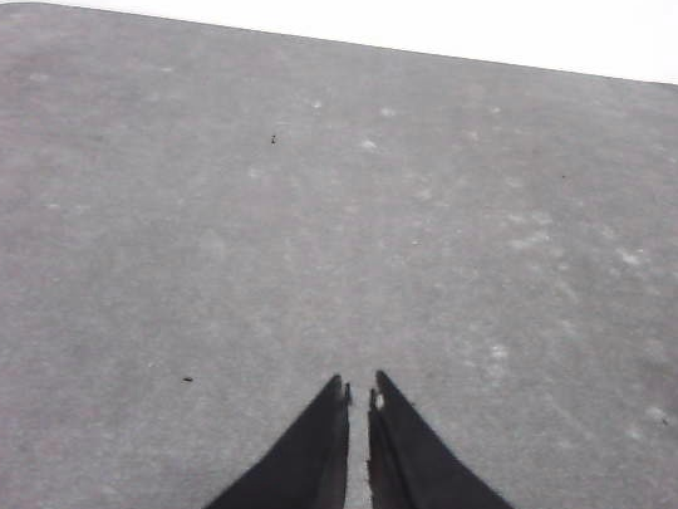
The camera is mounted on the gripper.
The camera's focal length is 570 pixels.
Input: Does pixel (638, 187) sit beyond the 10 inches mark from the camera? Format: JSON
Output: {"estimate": true}
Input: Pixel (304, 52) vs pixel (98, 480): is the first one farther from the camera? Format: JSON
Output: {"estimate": true}
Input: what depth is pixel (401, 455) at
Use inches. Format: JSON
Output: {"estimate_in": 3.5}
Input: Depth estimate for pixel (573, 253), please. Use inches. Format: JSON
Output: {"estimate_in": 14.9}
